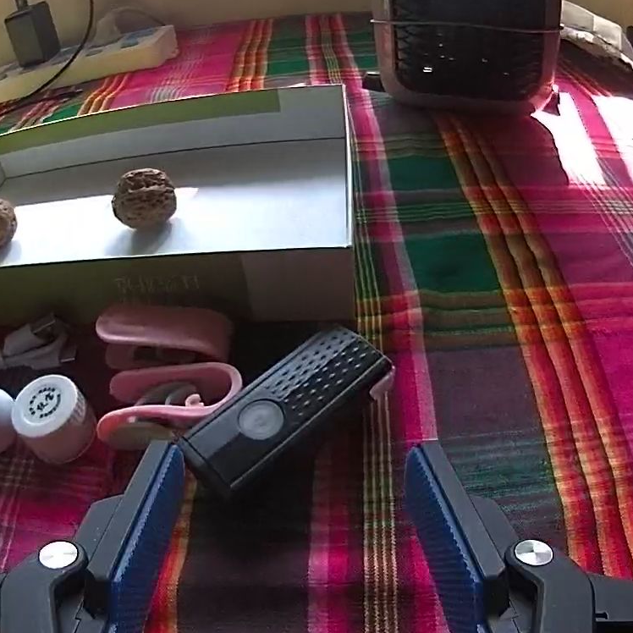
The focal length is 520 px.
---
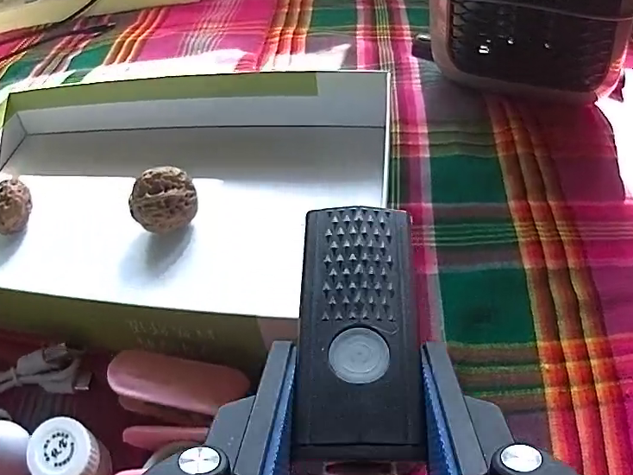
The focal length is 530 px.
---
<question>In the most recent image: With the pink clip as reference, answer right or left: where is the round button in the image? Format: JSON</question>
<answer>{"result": "right"}</answer>
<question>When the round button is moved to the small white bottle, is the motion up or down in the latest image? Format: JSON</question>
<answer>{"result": "down"}</answer>
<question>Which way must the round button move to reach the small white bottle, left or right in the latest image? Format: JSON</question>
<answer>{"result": "left"}</answer>
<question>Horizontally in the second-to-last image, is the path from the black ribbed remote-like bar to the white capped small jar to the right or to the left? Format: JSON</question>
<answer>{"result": "left"}</answer>
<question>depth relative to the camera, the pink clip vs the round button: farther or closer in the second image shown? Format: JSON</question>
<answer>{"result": "farther"}</answer>
